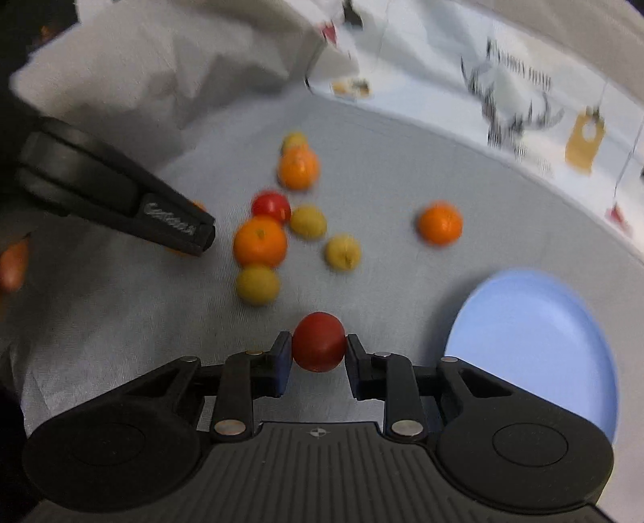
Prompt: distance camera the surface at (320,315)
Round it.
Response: Estimated at 15 cm.

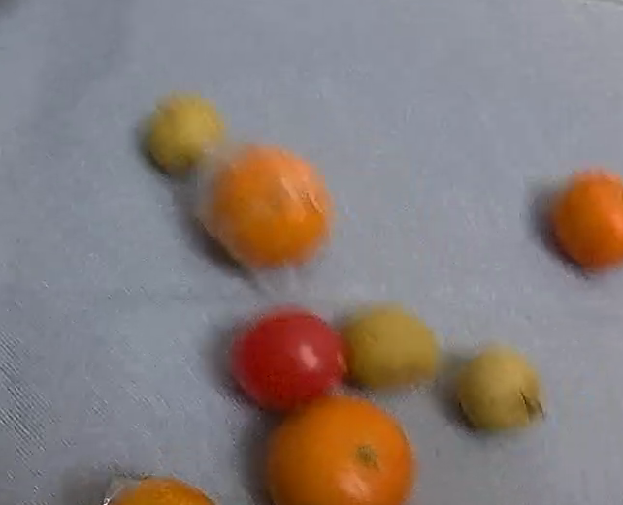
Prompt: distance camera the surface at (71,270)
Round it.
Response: Estimated at 23 cm.

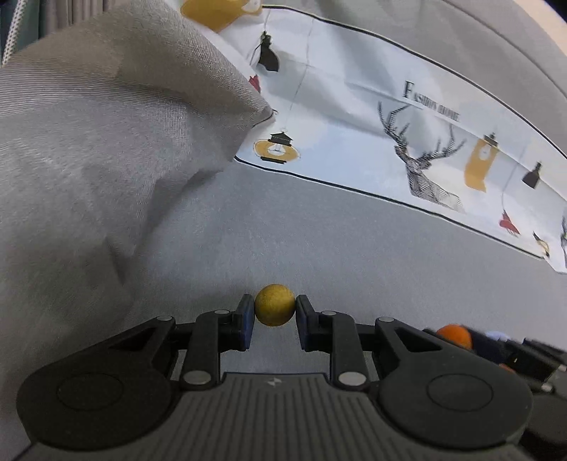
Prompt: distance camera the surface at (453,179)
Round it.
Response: Estimated at 41 cm.

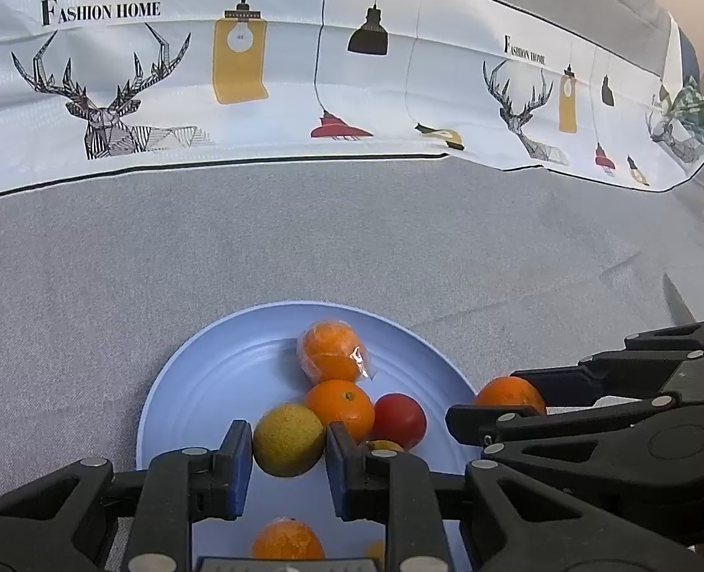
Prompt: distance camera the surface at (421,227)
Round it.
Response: Estimated at 43 cm.

